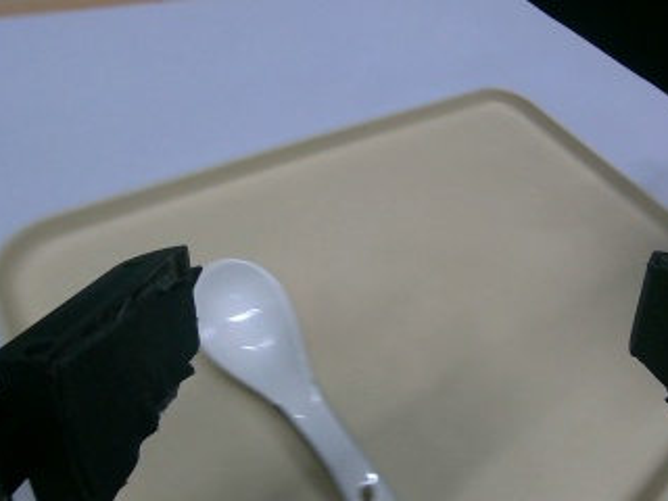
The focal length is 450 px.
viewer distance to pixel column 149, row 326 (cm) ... 7.5
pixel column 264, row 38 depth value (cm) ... 38.8
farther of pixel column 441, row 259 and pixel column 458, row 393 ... pixel column 441, row 259
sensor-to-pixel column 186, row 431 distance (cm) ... 19.0
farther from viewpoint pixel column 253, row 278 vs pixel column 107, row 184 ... pixel column 107, row 184
